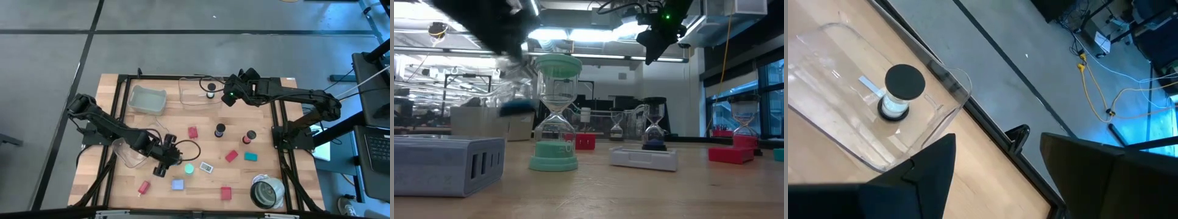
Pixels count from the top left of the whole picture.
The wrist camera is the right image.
Is pixel (1098, 72) less than 6 feet out from the lens?
(A) Yes
(B) No
(B) No
Which object lies further away from the lens, pixel (875, 116) or pixel (1045, 31)?
(A) pixel (1045, 31)
(B) pixel (875, 116)
(A) pixel (1045, 31)
What margin of depth does pixel (1145, 49) have over pixel (1049, 56)?
(A) 8.1 feet
(B) 5.5 feet
(B) 5.5 feet
I'd like the distance from the camera to pixel (1062, 160).
(A) 0.5 feet
(B) 0.3 feet
(B) 0.3 feet
Distance, pixel (1045, 31) to pixel (1087, 125)?
(A) 8.1 feet
(B) 3.9 feet
(B) 3.9 feet
Need depth of pixel (1087, 125) from the camera.
(A) 45.7 feet
(B) 24.5 feet
(C) 7.0 feet
(D) 13.1 feet
(C) 7.0 feet
How long would a straight line from pixel (1049, 56) to pixel (1062, 160) be?
(A) 3.9 feet
(B) 7.7 feet
(C) 29.3 feet
(D) 15.0 feet
(B) 7.7 feet
what is distance between pixel (875, 116) and pixel (1145, 49)
(A) 77.9 feet
(B) 16.7 feet
(C) 168.4 feet
(D) 36.0 feet
(B) 16.7 feet
